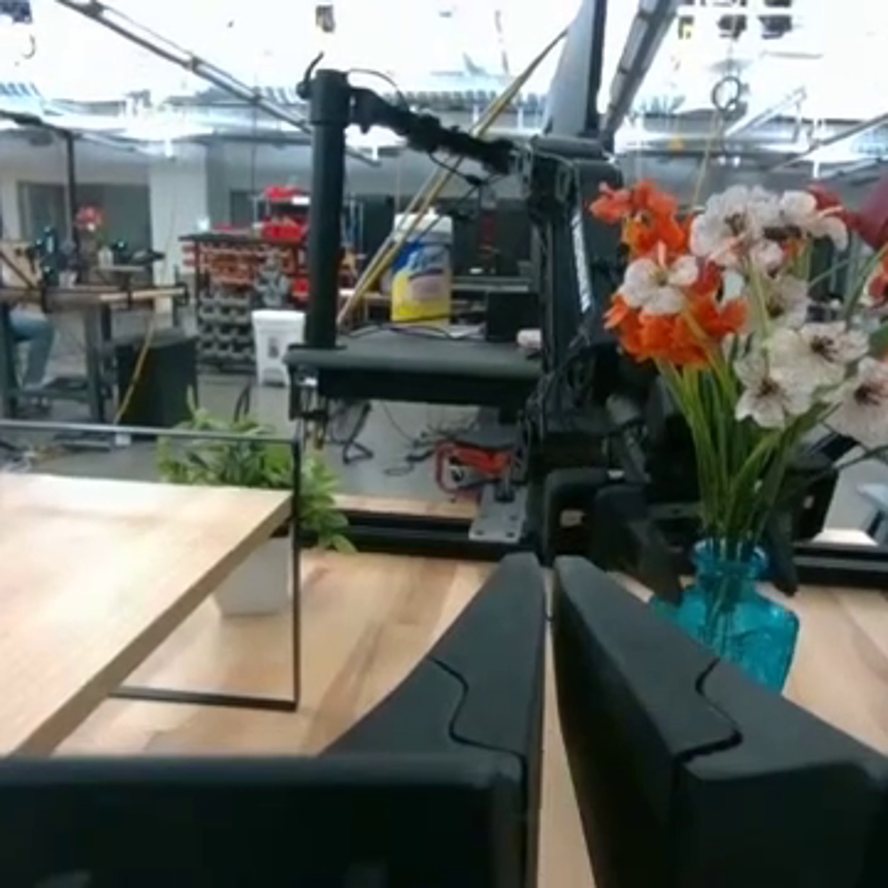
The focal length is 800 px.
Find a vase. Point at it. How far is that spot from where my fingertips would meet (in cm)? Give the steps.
Where the fingertips would meet: pixel (549, 592), depth ≈ 11.0 cm
Vase: pixel (741, 625), depth ≈ 48.1 cm
Ahead = object depth - fingertip depth = 48.1 - 11.0 = 37.1 cm
Right of the fingertips ≈ 15.0 cm
Down from the fingertips ≈ 8.5 cm
Distance = sqrt(ahead^2 + right^2 + down^2) = sqrt(37.1^2 + 15.0^2 + 8.5^2) = 40.9 cm
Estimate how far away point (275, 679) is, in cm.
56.0
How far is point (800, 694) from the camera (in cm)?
57.1
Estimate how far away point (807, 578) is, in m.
0.776
